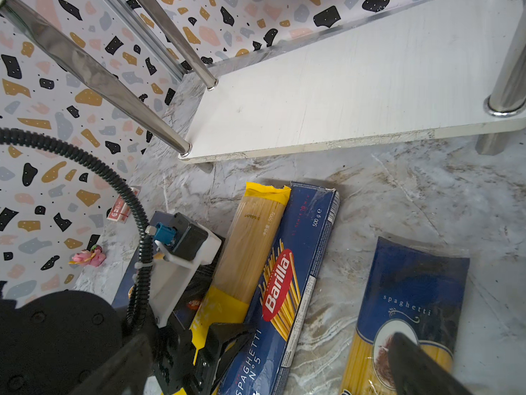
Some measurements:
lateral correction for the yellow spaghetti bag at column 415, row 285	right
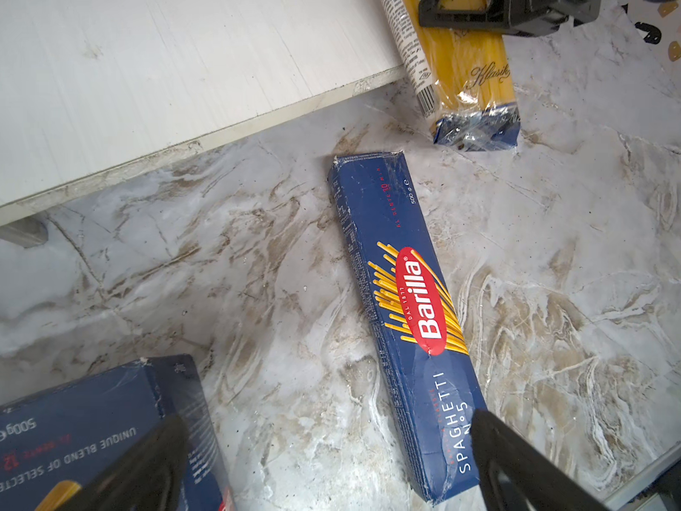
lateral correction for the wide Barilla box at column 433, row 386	right
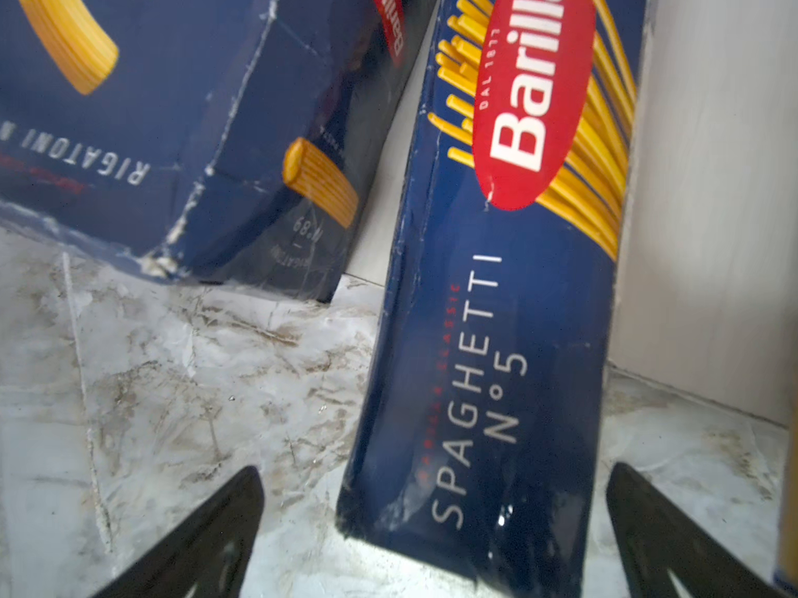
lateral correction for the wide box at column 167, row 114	left
